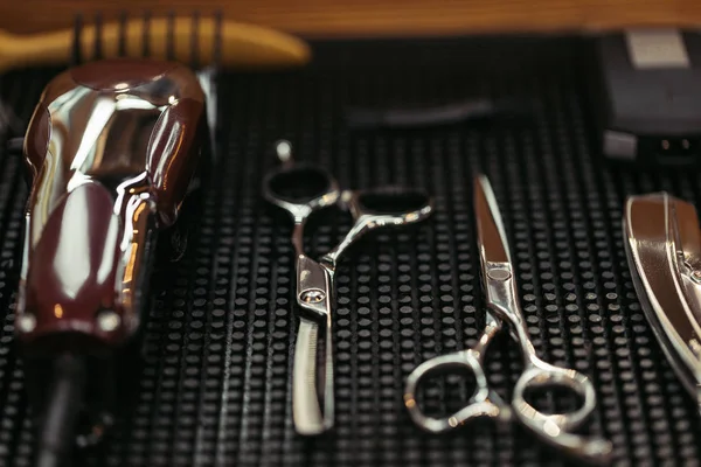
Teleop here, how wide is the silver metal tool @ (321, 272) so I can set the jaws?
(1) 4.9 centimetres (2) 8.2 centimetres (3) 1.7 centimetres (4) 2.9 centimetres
(1) 4.9 centimetres
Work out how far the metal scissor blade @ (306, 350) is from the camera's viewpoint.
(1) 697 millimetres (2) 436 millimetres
(2) 436 millimetres
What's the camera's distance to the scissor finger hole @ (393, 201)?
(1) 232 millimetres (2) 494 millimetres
(2) 494 millimetres
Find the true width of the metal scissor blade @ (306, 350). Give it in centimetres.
1.1 centimetres.
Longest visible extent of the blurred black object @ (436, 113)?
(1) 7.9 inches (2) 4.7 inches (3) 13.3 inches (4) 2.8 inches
(4) 2.8 inches
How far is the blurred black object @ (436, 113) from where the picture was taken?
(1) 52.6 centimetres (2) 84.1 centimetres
(1) 52.6 centimetres
